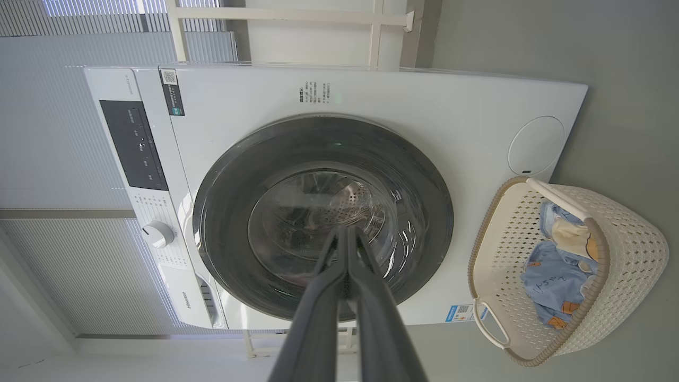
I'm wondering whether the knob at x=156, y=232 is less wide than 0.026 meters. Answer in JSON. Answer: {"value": false}
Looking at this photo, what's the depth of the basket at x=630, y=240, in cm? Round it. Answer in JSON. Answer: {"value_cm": 30}
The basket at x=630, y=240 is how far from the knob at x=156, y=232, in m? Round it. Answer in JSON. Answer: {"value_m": 0.71}
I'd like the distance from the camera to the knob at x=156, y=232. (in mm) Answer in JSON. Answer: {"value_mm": 480}
